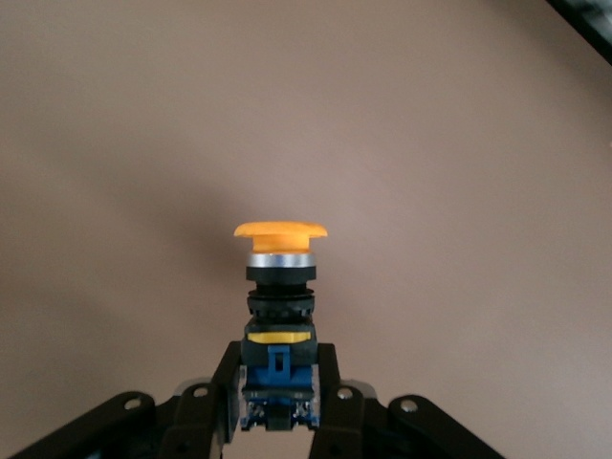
direct distance the spot at pixel 249,260–the button @ 278,316 - 0.025m
the spot at pixel 177,240 distance from the spot at pixel 426,126 - 0.272m
closer to camera (the button @ 278,316 vs the spot at pixel 177,240) - the button @ 278,316
the spot at pixel 193,197 z distance from camera - 0.361m
how much farther the spot at pixel 426,126 is than the spot at pixel 220,392 - 0.247m
